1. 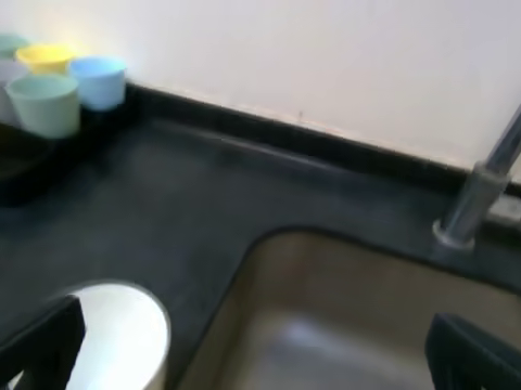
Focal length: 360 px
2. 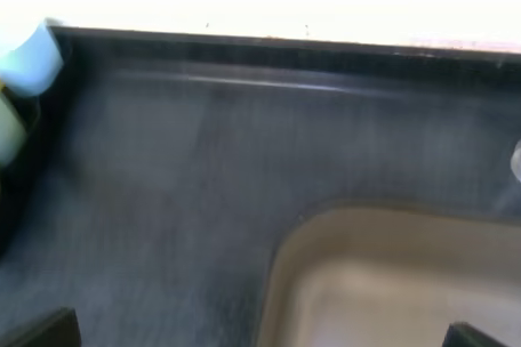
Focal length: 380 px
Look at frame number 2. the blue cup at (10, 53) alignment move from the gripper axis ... 0.238 meters left, then 0.034 meters up
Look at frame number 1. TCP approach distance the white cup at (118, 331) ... 0.062 meters
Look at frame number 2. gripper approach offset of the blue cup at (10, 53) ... 0.295 meters
